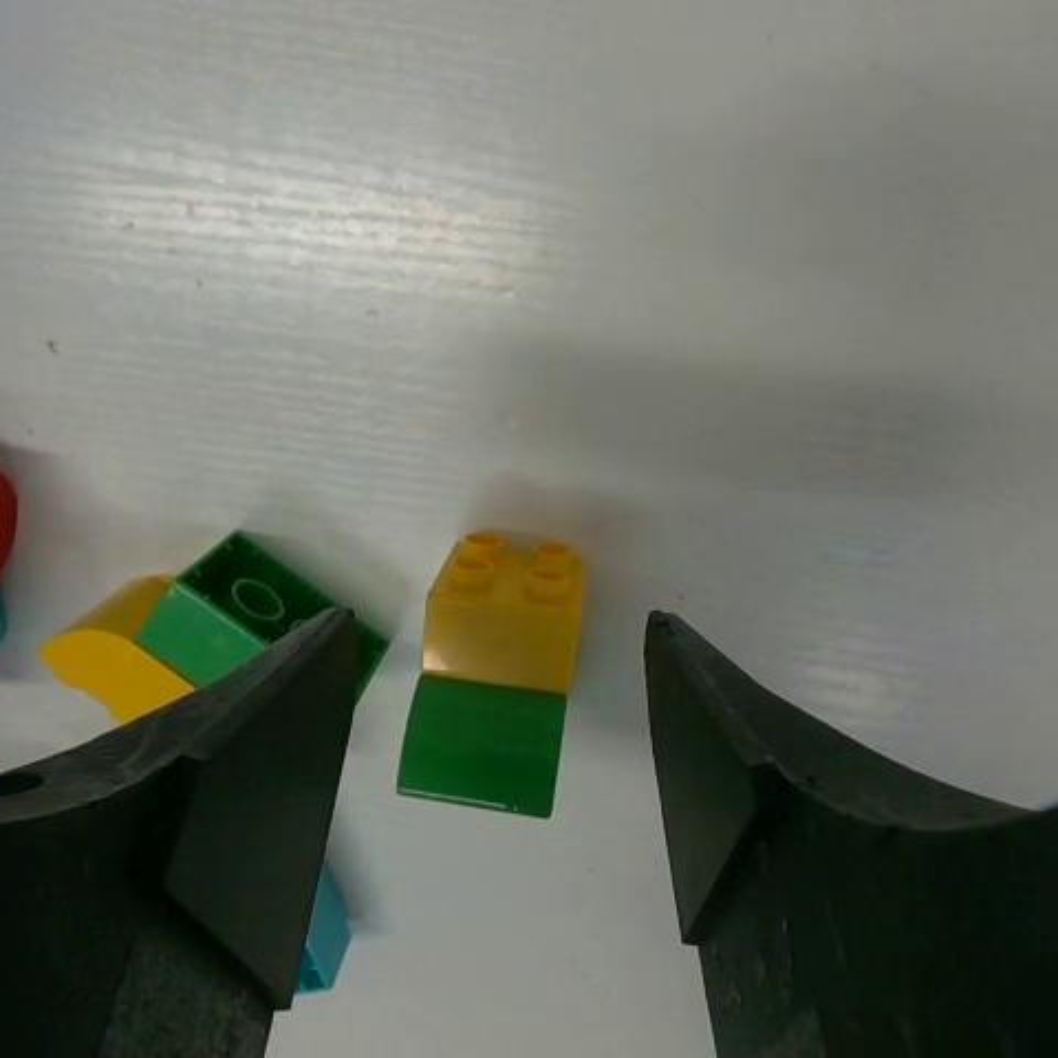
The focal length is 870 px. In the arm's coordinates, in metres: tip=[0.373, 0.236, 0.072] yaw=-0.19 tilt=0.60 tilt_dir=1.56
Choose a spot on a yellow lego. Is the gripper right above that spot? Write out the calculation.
Yellow lego: at (503, 605)
Going straight down, the gripper lands at: (526, 564)
Error right in the image ≈ -0.003 m
Error up in the image ≈ -0.006 m
Image right, in the arm's axes = (cos(yaw), sin(yaw)) = (cos(-0.19), sin(-0.19)) = (0.982, -0.189)
Image up, in the arm's axes = (-sin(yaw), cos(yaw)) = (0.189, 0.982)
Move = error right × image right + error up × image up = -0.003 × (0.982, -0.189) + (-0.006) × (0.189, 0.982) = (-0.004, -0.005) m
Target = tip + move = (0.373, 0.236) + (-0.004, -0.005) = (0.369, 0.231) m
Distance to move = √((-0.004)² + (-0.005)²) = 0.006 m
Lined up (within 0.02 m)? 0.006 < 0.02, so yes
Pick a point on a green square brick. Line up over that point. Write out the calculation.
Green square brick: at (479, 739)
Going straight down, the gripper lands at: (526, 564)
Error right in the image ≈ -0.006 m
Error up in the image ≈ -0.031 m
Image right, in the arm's axes = (cos(yaw), sin(yaw)) = (cos(-0.19), sin(-0.19)) = (0.982, -0.189)
Image up, in the arm's axes = (-sin(yaw), cos(yaw)) = (0.189, 0.982)
Move = error right × image right + error up × image up = -0.006 × (0.982, -0.189) + (-0.031) × (0.189, 0.982) = (-0.012, -0.029) m
Target = tip + move = (0.373, 0.236) + (-0.012, -0.029) = (0.361, 0.207) m
Distance to move = √((-0.012)² + (-0.029)²) = 0.031 m
Lined up to begin with (within 0.02 m)? 0.031 ≥ 0.02, so no
